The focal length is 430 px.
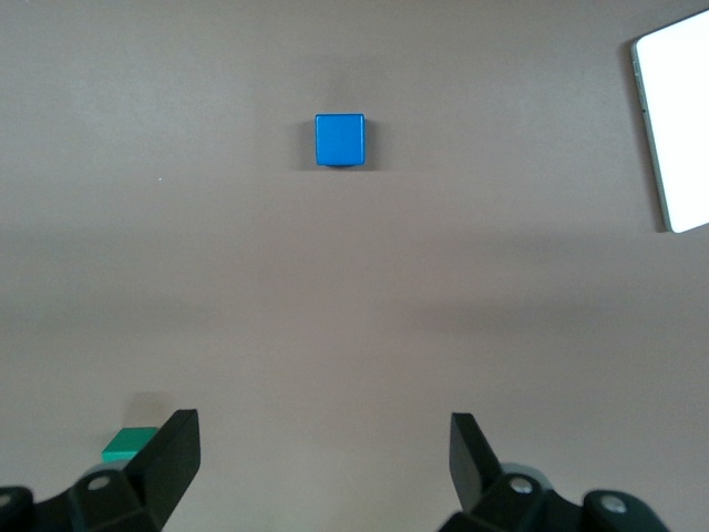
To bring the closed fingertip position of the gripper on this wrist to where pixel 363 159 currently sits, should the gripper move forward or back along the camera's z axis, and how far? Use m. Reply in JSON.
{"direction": "forward", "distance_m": 0.275}

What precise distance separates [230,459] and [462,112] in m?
0.534

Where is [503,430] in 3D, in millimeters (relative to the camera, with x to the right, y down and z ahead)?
(197, 219, 574)

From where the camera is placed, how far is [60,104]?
1.528 feet

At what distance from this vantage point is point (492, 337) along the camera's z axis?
53.9cm

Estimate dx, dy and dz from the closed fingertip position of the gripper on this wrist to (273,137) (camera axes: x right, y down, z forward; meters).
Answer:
(-0.083, -0.204, 0.312)

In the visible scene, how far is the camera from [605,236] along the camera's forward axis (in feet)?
1.664

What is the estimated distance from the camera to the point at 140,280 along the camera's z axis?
0.518 meters

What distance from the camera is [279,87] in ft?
1.516

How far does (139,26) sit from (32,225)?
261 millimetres

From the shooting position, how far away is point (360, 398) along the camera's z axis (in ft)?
1.839

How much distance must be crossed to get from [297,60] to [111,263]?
32.2 centimetres

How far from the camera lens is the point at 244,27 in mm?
447

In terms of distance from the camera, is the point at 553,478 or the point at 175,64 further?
the point at 553,478

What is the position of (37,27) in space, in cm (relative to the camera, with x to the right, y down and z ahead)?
(-33.5, -25.2, 44.6)

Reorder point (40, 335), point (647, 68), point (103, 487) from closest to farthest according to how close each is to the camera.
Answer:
1. point (103, 487)
2. point (647, 68)
3. point (40, 335)

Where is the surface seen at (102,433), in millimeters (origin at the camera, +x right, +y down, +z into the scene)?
(-345, 225, 574)

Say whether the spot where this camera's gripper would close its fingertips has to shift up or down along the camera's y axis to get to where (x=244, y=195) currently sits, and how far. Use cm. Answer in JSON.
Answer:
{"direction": "up", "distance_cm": 14.3}

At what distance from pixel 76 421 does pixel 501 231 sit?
1.978 feet

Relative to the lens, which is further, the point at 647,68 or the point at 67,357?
the point at 67,357

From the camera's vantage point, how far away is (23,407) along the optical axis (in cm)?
56.2

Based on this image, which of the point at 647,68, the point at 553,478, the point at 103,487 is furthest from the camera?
the point at 553,478

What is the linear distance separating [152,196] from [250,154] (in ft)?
0.413

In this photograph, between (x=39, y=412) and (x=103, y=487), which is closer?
(x=103, y=487)

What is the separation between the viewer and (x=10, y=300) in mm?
524

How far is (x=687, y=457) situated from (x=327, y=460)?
0.496 meters

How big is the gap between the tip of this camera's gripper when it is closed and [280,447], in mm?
465
